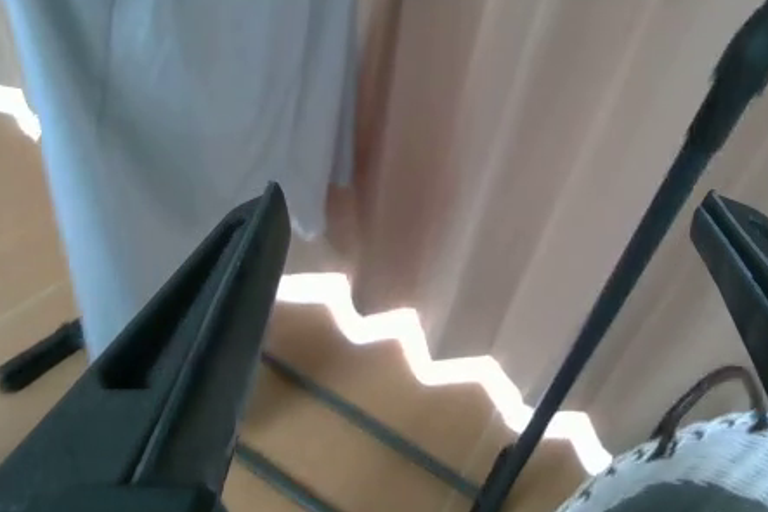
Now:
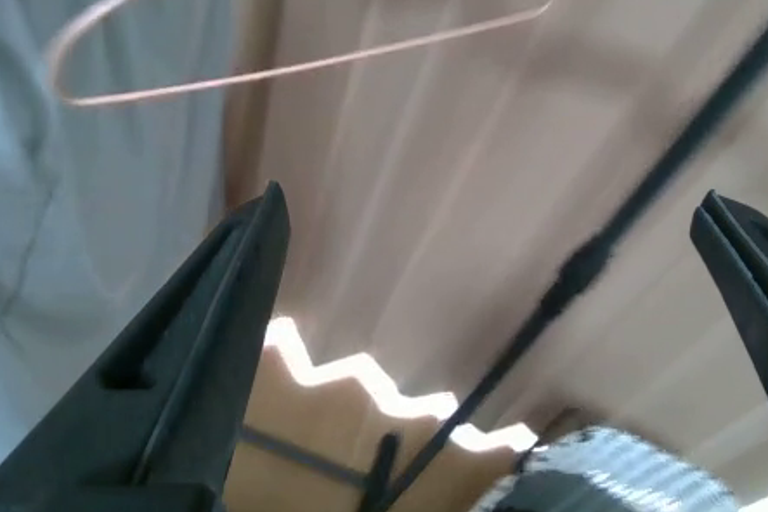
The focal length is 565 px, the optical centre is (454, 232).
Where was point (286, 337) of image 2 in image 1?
[407, 329]
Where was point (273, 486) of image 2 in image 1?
[373, 484]
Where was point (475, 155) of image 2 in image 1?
[622, 58]
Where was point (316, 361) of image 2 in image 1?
[435, 357]
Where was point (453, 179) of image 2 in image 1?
[595, 96]
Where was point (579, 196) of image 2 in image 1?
[761, 111]
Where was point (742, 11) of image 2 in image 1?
out of view
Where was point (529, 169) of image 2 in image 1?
[692, 73]
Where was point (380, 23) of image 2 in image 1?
out of view
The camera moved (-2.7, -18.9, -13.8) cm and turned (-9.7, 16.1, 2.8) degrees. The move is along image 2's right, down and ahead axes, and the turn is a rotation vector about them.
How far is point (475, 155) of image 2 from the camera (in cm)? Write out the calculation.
Match in image 1: (622, 58)
Lens distortion: small
With the camera's turn undone = (622, 58) rotated by (9.7, -16.1, -2.8) degrees = (453, -49)
Shift in y = -49 − 155 = -204 px
Pixels from centre = -49 − 232 = -281 px
Depth = (focal length × move down − pixels from centre × move ahead) ÷ shift = (565 × (-18.9) − (-281) × (-13.8)) ÷ (-204) = (-10678.5 − 3877.8) ÷ (-204) = -14556.3 ÷ (-204) = 71.4 cm
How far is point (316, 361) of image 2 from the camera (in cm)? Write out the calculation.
Match in image 1: (435, 357)
Lens distortion: small
With the camera's turn undone = (435, 357) rotated by (9.7, -16.1, -2.8) degrees = (276, 267)
Shift in y = 267 − 361 = -94 px
Pixels from centre = 267 − 232 = 35 px
Depth = (focal length × move down − pixels from centre × move ahead) ÷ shift = (565 × (-18.9) − 35 × (-13.8)) ÷ (-94) = (-10678.5 − (-483)) ÷ (-94) = -10195.5 ÷ (-94) = 108.5 cm
